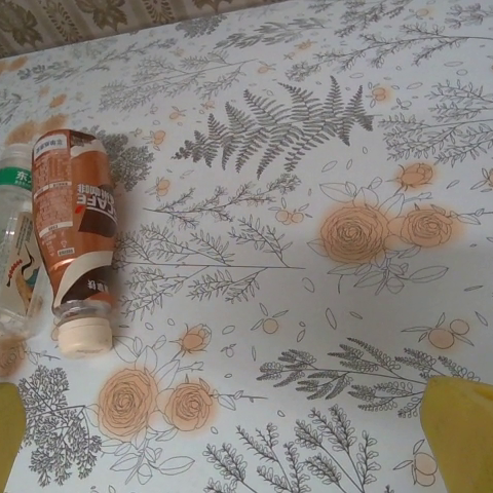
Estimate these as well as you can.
Can you confirm the jaws are lined up with the white printed label at (51, 143) to within 5 cm?
=> No.
Tool tip moves 30 cm along its heading. Still short of the white printed label at (51, 143) afterwards?
=> No.
